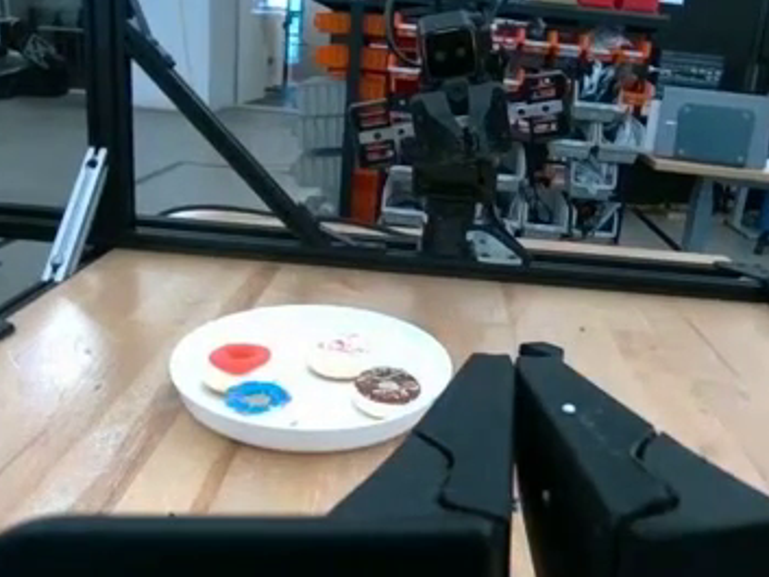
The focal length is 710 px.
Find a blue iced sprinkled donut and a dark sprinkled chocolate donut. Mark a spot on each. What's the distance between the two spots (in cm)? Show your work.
Blue iced sprinkled donut: at (255, 397), depth ≈ 44.6 cm
Dark sprinkled chocolate donut: at (386, 384), depth ≈ 48.0 cm
Offset across the image ≈ 8.0 cm
Depth offset = 48.0 - 44.6 = 3.4 cm
Distance = sqrt(offset across the image^2 + depth offset^2) = sqrt(8.0^2 + 3.4^2) = 8.7 cm
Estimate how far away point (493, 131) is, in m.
0.577
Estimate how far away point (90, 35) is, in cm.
68.9
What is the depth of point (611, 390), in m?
0.540
